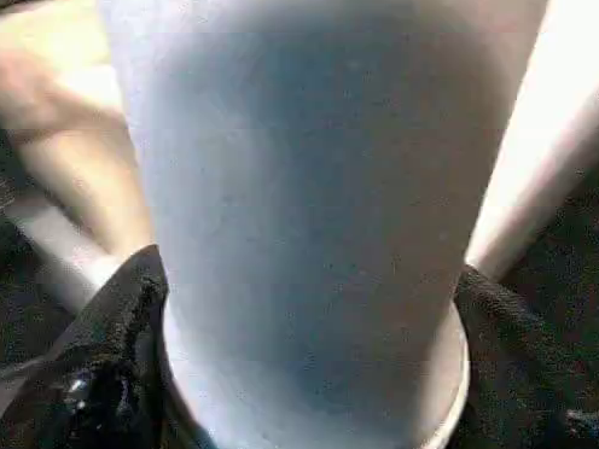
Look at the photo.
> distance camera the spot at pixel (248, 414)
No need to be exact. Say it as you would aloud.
Seven centimetres.
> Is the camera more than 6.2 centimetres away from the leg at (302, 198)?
No.
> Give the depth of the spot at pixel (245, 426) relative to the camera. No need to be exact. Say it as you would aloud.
Seven centimetres.
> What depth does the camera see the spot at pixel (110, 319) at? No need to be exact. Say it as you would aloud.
Seven centimetres.
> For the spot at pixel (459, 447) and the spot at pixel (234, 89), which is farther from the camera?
The spot at pixel (459, 447).
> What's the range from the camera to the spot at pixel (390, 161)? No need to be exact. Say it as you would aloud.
Five centimetres.
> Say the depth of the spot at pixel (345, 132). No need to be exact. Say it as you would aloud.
Four centimetres.
